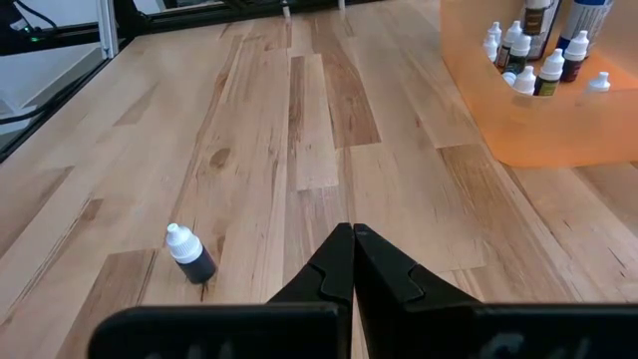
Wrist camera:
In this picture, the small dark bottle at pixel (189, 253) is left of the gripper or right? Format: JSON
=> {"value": "left"}
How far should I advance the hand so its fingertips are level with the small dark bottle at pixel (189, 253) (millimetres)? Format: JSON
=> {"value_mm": 70}
